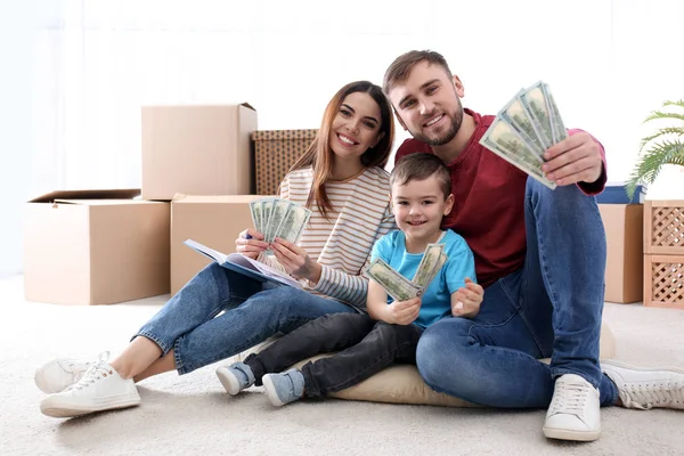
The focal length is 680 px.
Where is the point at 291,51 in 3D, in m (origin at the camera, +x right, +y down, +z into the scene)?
(-0.31, -1.08, 4.16)

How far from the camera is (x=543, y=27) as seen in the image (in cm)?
425

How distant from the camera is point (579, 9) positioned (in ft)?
13.9

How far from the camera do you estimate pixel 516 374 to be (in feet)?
4.53

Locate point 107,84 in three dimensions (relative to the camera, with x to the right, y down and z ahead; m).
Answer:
(-1.41, -0.86, 4.08)

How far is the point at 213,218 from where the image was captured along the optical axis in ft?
9.95

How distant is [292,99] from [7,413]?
2954 mm

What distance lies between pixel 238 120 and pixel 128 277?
892mm

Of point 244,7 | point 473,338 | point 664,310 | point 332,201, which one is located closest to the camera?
point 473,338

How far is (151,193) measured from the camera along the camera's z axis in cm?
330

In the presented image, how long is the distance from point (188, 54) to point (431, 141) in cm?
285

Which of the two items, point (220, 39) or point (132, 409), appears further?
point (220, 39)

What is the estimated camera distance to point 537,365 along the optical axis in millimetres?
1408

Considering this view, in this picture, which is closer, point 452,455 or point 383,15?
point 452,455

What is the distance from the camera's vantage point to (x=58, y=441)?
1.31 metres

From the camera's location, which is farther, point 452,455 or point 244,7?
point 244,7

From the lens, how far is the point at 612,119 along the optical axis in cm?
421

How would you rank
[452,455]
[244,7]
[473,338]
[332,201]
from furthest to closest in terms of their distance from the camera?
1. [244,7]
2. [332,201]
3. [473,338]
4. [452,455]

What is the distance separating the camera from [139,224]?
10.4 ft

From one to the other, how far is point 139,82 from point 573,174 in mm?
3385

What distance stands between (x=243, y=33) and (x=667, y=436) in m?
3.49

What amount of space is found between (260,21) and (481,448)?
3429 millimetres

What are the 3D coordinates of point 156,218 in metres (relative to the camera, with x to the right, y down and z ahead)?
(-0.89, -0.05, 3.26)
